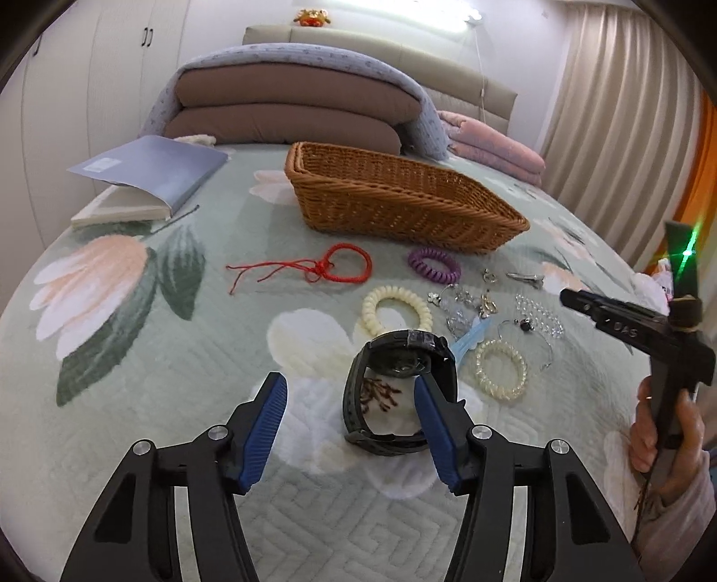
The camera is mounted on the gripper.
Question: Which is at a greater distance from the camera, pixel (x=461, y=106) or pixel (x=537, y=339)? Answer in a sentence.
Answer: Of the two, pixel (x=461, y=106) and pixel (x=537, y=339), the farther is pixel (x=461, y=106).

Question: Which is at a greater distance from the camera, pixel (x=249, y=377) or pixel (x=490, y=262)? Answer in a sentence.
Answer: Of the two, pixel (x=249, y=377) and pixel (x=490, y=262), the farther is pixel (x=490, y=262).

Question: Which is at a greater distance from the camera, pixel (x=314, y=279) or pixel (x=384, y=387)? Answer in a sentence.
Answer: Of the two, pixel (x=314, y=279) and pixel (x=384, y=387), the farther is pixel (x=314, y=279).

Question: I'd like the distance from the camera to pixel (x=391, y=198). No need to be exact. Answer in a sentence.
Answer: From the lens, pixel (x=391, y=198) is about 9 inches away.

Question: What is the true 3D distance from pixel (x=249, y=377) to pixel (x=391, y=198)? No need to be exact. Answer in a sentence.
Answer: Measured point to point, pixel (x=249, y=377) and pixel (x=391, y=198) are 7 inches apart.

